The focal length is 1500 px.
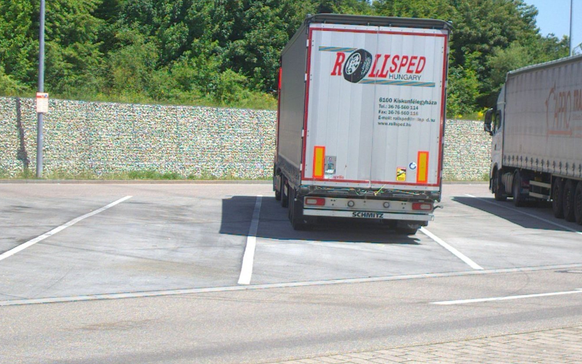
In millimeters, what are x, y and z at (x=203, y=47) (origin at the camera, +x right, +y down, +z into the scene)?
(-3352, -5132, 57519)

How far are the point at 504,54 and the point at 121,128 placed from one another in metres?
25.5

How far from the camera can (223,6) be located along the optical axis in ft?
189

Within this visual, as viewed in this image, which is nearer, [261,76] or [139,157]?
[139,157]

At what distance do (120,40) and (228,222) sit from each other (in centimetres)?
2632

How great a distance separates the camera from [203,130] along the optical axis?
176 ft

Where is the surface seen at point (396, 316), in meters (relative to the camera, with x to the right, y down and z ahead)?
(1.05, 1.33, 14.94)

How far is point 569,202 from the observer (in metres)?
37.7

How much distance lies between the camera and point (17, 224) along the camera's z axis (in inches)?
1067

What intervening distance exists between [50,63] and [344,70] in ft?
88.6

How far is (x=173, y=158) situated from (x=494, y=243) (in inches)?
1029

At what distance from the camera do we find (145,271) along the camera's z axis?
20.1 meters

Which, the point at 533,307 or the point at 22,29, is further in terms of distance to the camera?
the point at 22,29

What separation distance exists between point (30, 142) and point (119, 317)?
3439cm

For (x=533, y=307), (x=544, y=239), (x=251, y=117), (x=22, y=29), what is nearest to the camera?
(x=533, y=307)

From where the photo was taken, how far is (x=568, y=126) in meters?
37.8

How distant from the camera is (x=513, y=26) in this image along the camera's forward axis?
233 feet

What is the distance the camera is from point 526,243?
2796 centimetres

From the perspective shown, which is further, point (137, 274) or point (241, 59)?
point (241, 59)

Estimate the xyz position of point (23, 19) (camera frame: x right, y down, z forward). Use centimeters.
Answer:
(-916, -555, 5126)

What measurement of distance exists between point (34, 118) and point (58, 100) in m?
1.18

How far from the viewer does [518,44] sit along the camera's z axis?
236 ft

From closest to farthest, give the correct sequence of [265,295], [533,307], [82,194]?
[533,307] < [265,295] < [82,194]
